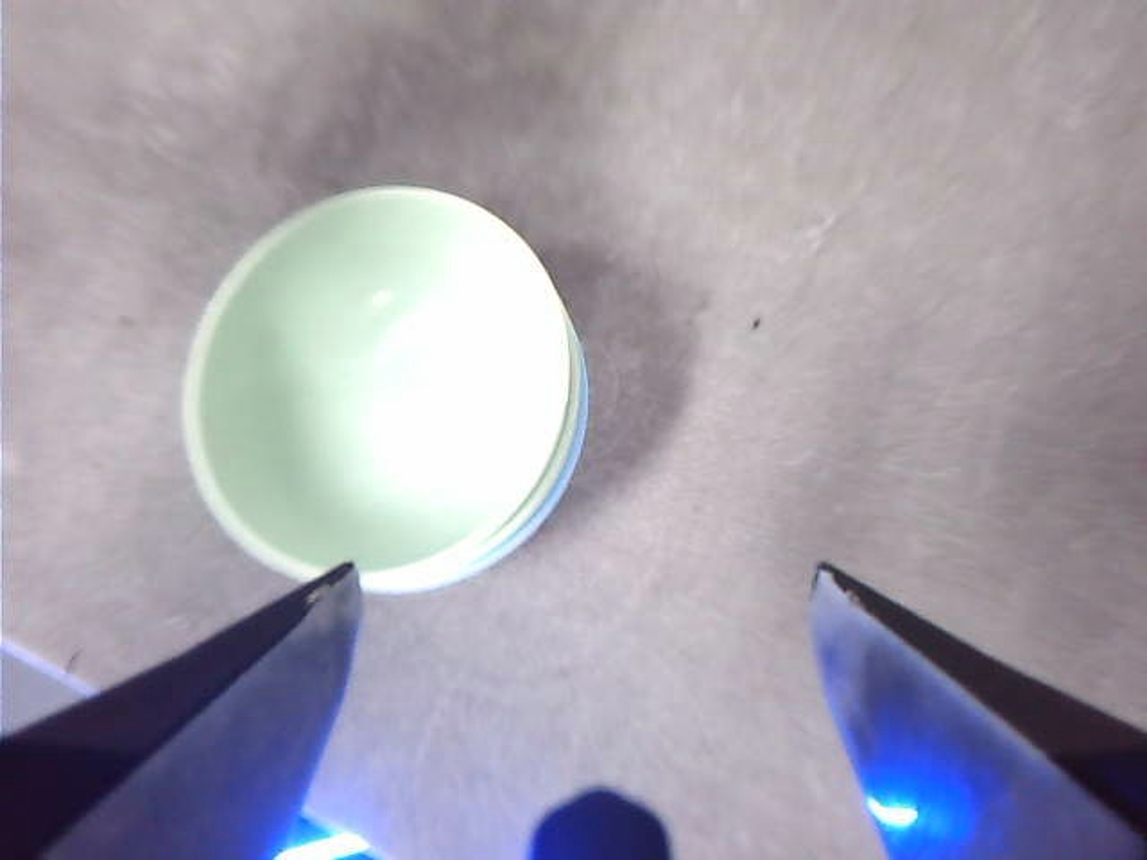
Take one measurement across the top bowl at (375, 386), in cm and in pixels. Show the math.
Actual span ~ 14.8 cm
Opposite edges: (189, 354), (587, 422)
Span in the image = sqrt((587 - 189)**2 + (422 - 354)**2) = 404 px
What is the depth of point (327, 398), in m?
0.338
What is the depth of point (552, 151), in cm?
38.0
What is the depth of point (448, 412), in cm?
34.9
